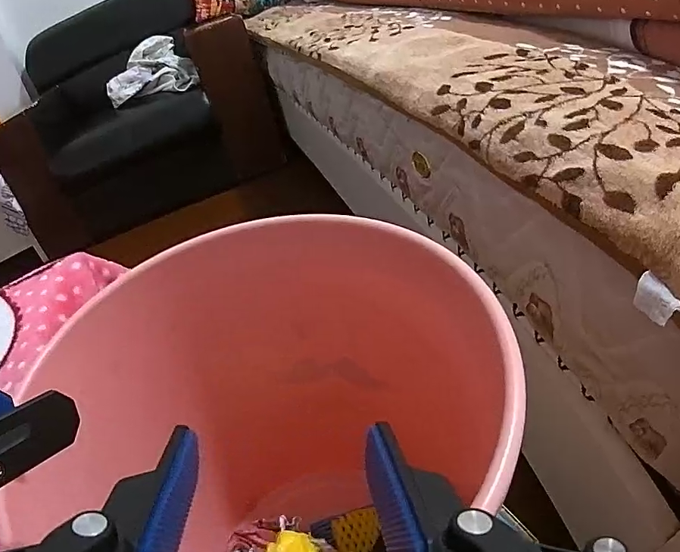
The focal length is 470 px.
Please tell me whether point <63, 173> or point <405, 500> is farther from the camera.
point <63, 173>
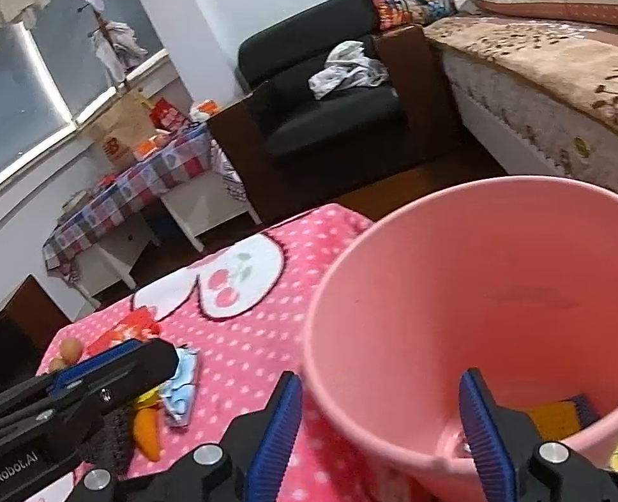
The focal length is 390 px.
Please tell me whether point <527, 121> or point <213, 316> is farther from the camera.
point <527, 121>
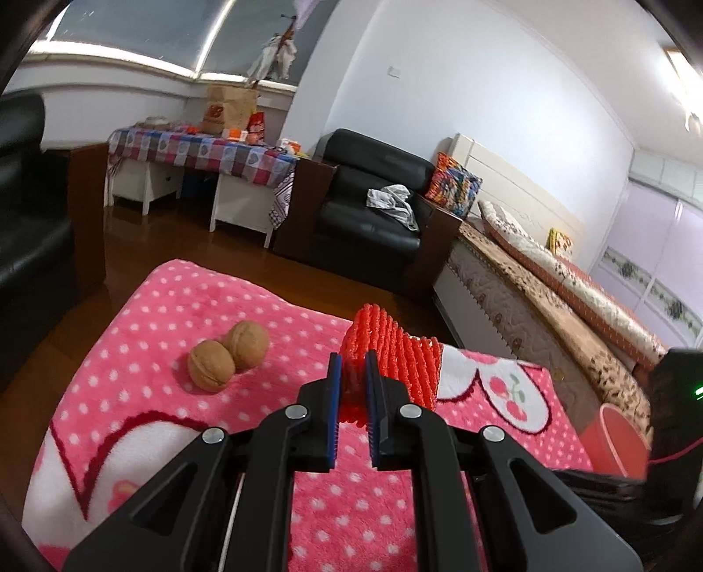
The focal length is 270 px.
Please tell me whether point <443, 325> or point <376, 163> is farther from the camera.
point <376, 163>
